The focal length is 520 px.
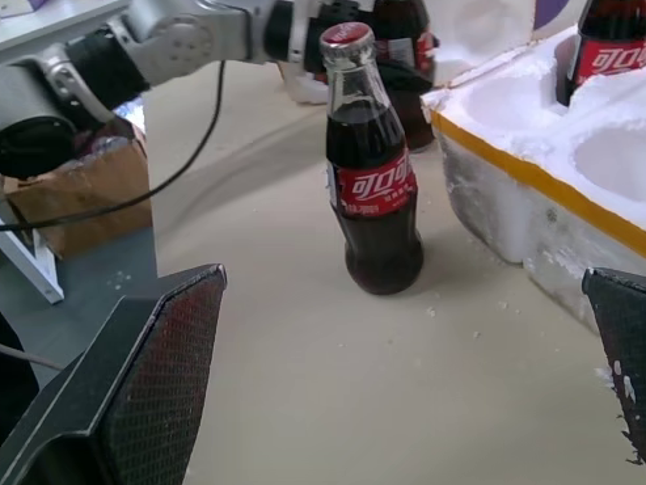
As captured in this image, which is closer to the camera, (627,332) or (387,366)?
(627,332)

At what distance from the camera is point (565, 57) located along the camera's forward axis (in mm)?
373

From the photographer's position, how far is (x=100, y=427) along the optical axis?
0.056 m

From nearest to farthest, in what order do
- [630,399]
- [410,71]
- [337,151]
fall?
1. [630,399]
2. [337,151]
3. [410,71]

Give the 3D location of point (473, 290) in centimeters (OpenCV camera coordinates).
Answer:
(10.3, 3.3, 35.1)

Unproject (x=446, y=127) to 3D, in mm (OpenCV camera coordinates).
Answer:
(79, -74, 332)

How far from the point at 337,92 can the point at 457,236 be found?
158mm

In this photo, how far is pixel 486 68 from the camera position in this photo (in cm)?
37.2

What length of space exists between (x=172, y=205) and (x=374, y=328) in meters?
0.241

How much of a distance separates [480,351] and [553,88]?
0.616ft

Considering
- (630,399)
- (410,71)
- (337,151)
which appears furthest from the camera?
(410,71)

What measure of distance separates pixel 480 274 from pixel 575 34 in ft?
0.573

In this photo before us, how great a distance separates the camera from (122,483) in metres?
0.060

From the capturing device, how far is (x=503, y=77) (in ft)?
1.176

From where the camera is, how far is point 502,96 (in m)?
0.353

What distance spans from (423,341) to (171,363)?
0.912ft

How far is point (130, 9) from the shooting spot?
394 millimetres

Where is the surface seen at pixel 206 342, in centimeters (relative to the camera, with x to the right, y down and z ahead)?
(-2.0, 1.7, 8.9)

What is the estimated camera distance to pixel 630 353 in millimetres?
84

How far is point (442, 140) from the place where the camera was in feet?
1.134

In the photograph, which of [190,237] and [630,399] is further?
[190,237]

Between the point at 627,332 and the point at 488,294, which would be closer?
the point at 627,332

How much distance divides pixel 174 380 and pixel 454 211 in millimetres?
347
